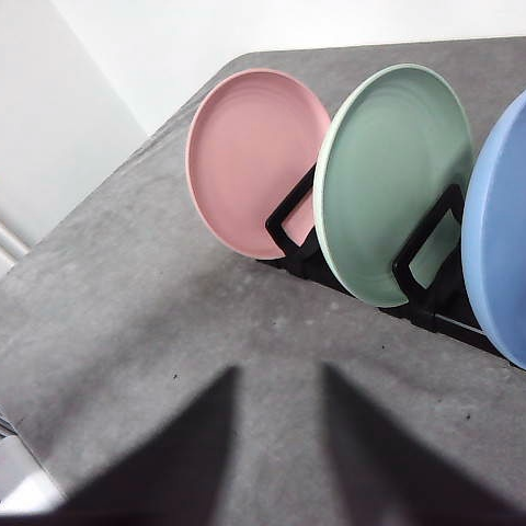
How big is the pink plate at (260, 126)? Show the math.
Real span ≈ 19.1 cm
Edges: (219, 239), (278, 71)
Span in the image = √((278 − 219)² + (239 − 71)²) = 178 px
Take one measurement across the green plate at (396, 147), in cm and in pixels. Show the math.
Real span ≈ 18.8 cm
Edges: (335, 274), (441, 77)
Span in the image = √((441 − 335)² + (274 − 77)²) = 224 px
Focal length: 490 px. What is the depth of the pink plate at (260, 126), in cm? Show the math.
Depth = focal length × real span ÷ span in the image = 490 × 19.1 ÷ 178 = 52.6 cm
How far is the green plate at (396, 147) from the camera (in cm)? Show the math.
Depth = focal length × real span ÷ span in the image = 490 × 18.8 ÷ 224 = 41.1 cm
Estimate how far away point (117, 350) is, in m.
0.60
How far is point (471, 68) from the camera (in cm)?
68.0
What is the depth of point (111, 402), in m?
0.55
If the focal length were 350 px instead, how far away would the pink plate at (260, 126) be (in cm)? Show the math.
Depth = focal length × real span ÷ span in the image = 350 × 19.1 ÷ 178 = 37.6 cm
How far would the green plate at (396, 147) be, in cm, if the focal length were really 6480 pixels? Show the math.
Depth = focal length × real span ÷ span in the image = 6480 × 18.8 ÷ 224 = 543.9 cm
